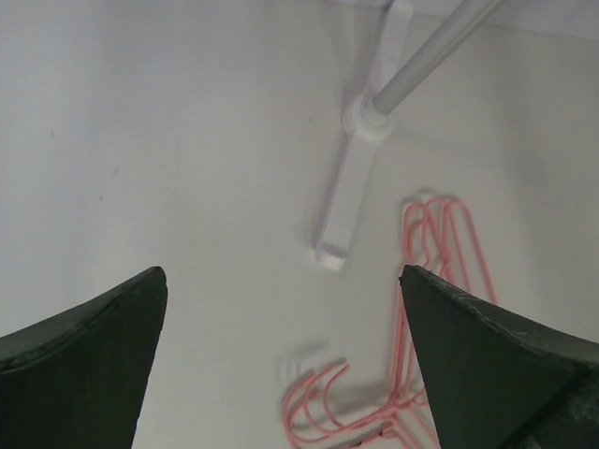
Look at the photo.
Question: Please tell me the depth of pixel <342, 364> as seen from the camera. (in cm)
Answer: 40.3 cm.

Question: How far is pixel <429, 327> from pixel <187, 208> in cm?
Answer: 32.7 cm.

Question: Is it the case that pixel <219, 158> is closer to the camera than pixel <491, 329>?
Answer: No.

Question: How far apart are pixel <342, 364> and pixel <491, 329> in real space, point to point in cm?
Answer: 33.8 cm.

Question: What's the depth to pixel <306, 369> in cm?
Answer: 39.3 cm.

